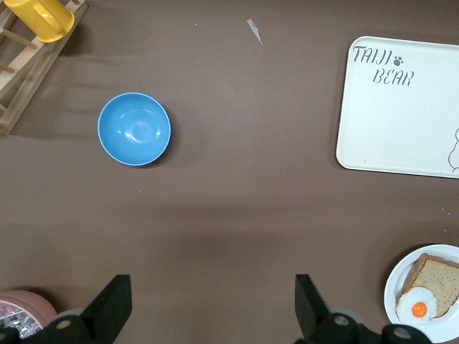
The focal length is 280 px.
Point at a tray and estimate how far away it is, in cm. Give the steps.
Pixel: (399, 123)
Opposite edges: (396, 172), (408, 41)
Span in the image = sqrt((408 - 396)^2 + (172 - 41)^2) = 132 px
Real span ≈ 26.4 cm
Distance from the camera = focal length * real span / span in the image = 280 * 26.4 / 132 = 56.0 cm
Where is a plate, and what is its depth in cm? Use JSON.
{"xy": [440, 330], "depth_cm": 59.0}
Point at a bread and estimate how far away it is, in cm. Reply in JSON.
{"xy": [435, 274], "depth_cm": 55.8}
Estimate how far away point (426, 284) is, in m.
0.567
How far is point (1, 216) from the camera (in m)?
0.575
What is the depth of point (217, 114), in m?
0.561
